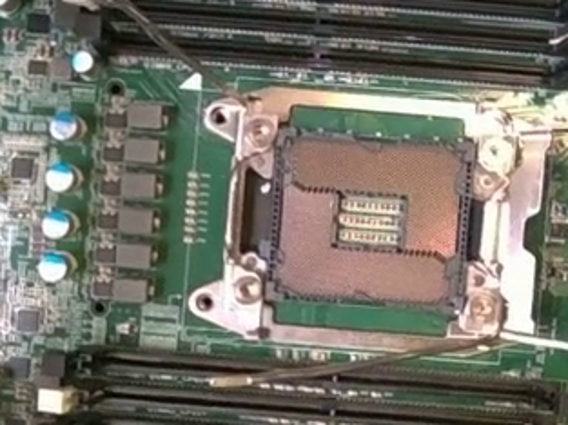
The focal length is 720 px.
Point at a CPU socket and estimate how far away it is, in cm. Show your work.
Location: (376, 217)
Edges: (229, 210), (524, 233)
Size in pixels = √((524 − 229)² + (233 − 210)²) = 296 px
True size ≈ 8.6 cm
Depth = focal length × true size / size in pixels = 720 × 8.6 / 296 = 20.9 cm
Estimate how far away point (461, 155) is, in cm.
21.4
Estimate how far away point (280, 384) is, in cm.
21.7
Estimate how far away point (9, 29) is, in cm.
21.6
